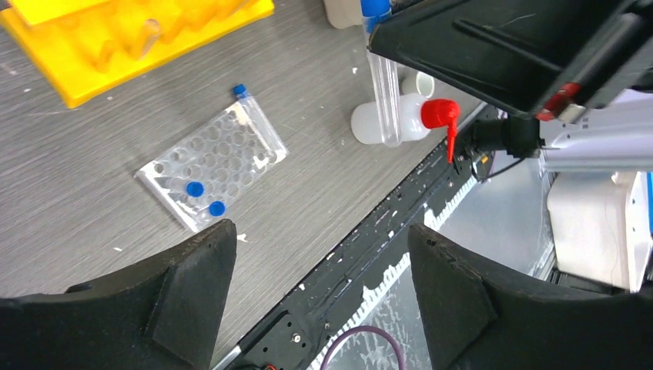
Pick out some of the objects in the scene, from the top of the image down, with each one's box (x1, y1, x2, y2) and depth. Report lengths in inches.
1. yellow rack: [0, 0, 274, 108], 10.8 in
2. white plastic bottle: [351, 93, 457, 144], 15.6 in

